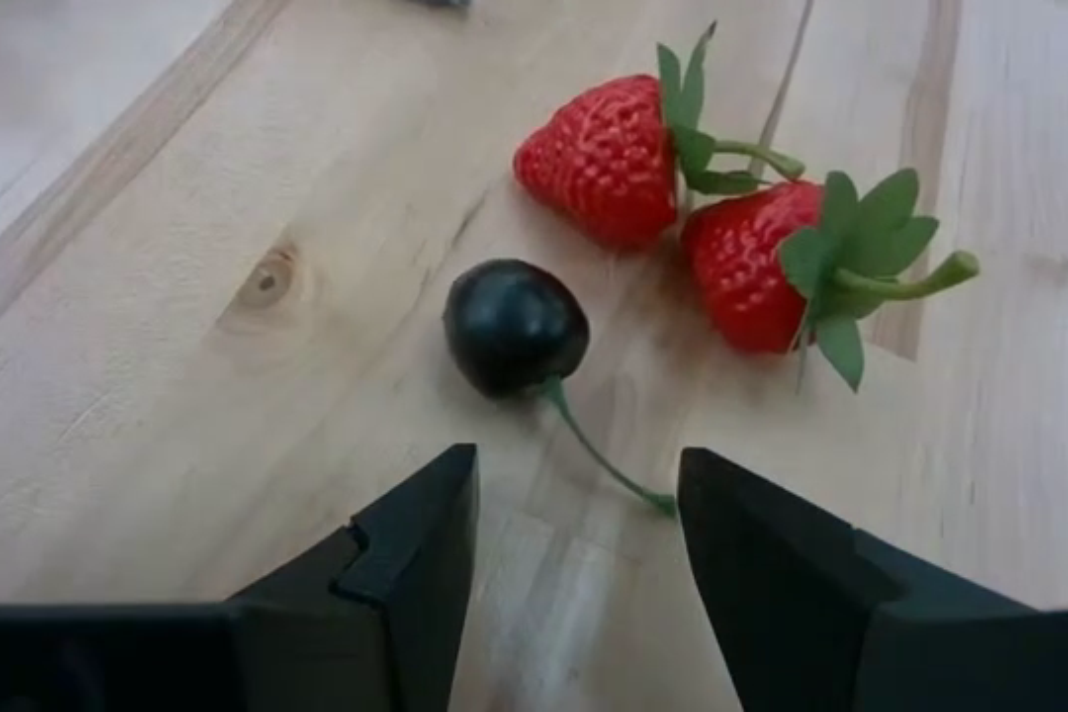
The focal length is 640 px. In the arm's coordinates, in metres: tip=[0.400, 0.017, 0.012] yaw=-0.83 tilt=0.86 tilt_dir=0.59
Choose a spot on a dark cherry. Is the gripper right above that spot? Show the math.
Dark cherry: pixel (515, 325)
Going straight down, the gripper lands at: (554, 513)
Error right in the picture ~ -0.013 m
Error up in the picture ~ 0.027 m
Picture right, in the arm's axes = (cos(yaw), sin(yaw)) = (cos(-0.83), sin(-0.83)) = (0.675, -0.738)
Picture up, in the arm's axes = (-sin(yaw), cos(yaw)) = (0.738, 0.675)
Move = error right * picture right + error up * picture up = -0.013 * (0.675, -0.738) + 0.027 * (0.738, 0.675) = (0.011, 0.028) m
New position = tip + move = (0.400, 0.017) + (0.011, 0.028) = (0.411, 0.045) m
Distance to move = sqrt(0.011**2 + 0.028**2) = 0.030 m
Lined up (within 0.02 m)? 0.030 >= 0.02, so no
